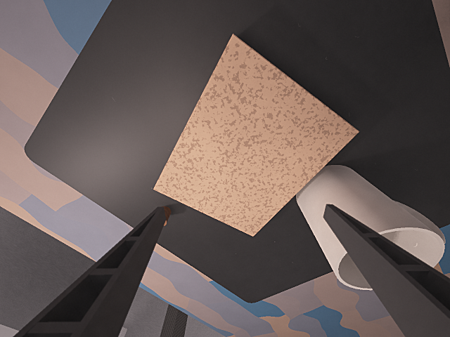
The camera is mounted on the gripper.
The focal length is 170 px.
in gripper-cam coordinates, is the mug at pixel 370,213 an up move or a down move? Answer in JSON.
=> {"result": "down"}
Gripper-to-box at pixel 250,142 alignment offset, please. [millimetres] Answer in JSON. Use signs: + is right and up.
=> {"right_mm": 16, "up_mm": 16}
Does reaching the mug at pixel 370,213 mean moving the hand left or right? Answer in JSON.
=> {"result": "right"}
Compute the displacement from the fingertips to the spot at pixel 353,34 in the end-effector frame. [millimetres] Answer in JSON. Count right and up and forward as positive.
=> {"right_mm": 112, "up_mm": 118, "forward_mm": 120}
Which way, and how far, should the hand shift sideways to be centered on the spot at pixel 272,29, in millimetres? Answer in JSON. Count right as positive.
=> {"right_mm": 34}
How far forward until the jaws are level with the box at pixel 250,142, in millimetres? Answer in JSON.
=> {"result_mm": 101}
Give me the side offset to the spot at pixel 332,81, measured from the fingertips. [millimetres] Answer in JSON. Use signs: + is right.
=> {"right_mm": 103}
